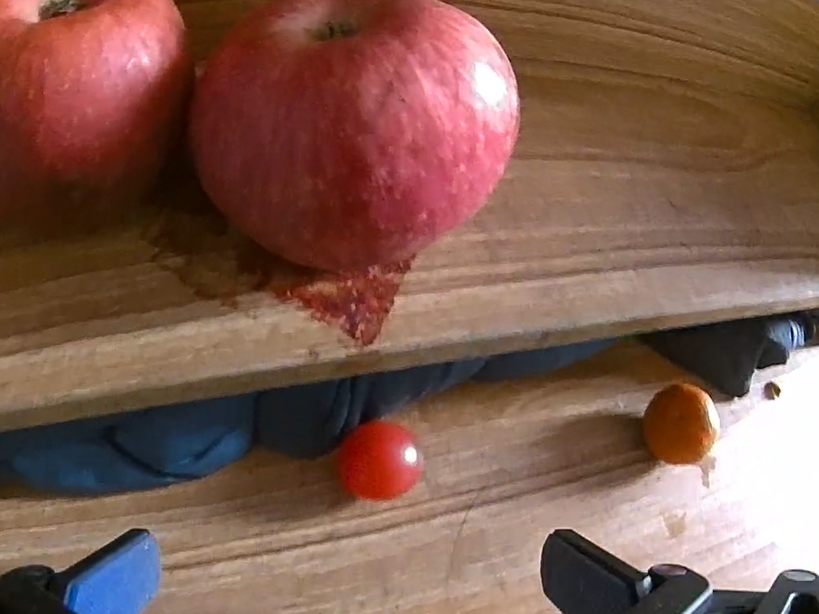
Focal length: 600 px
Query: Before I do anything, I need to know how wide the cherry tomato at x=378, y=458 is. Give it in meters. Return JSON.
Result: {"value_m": 0.025}
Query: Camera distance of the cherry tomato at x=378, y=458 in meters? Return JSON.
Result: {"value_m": 0.172}
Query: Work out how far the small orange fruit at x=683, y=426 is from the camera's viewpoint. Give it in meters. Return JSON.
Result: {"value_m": 0.190}
